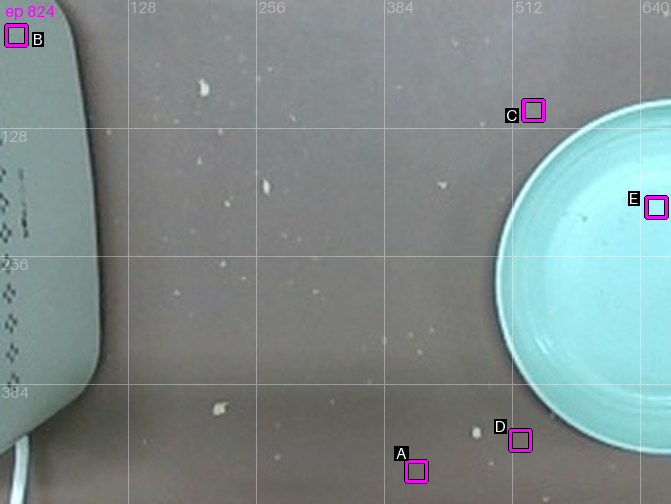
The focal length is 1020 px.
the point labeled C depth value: 56.6 cm
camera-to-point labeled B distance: 48.2 cm
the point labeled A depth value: 59.0 cm
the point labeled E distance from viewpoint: 55.9 cm
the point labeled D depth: 58.4 cm
